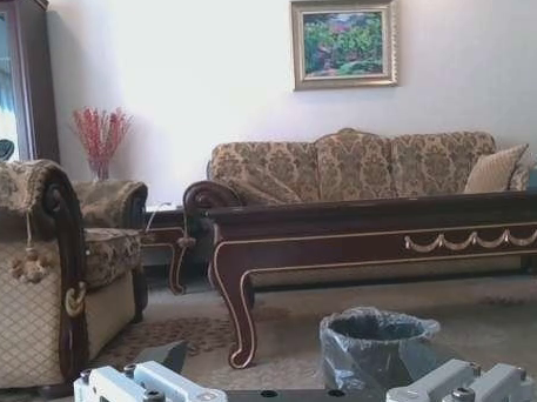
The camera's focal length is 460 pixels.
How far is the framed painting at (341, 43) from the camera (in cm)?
343.9
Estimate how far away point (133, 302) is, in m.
2.04
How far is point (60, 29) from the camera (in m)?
3.35
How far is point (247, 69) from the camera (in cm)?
344.1
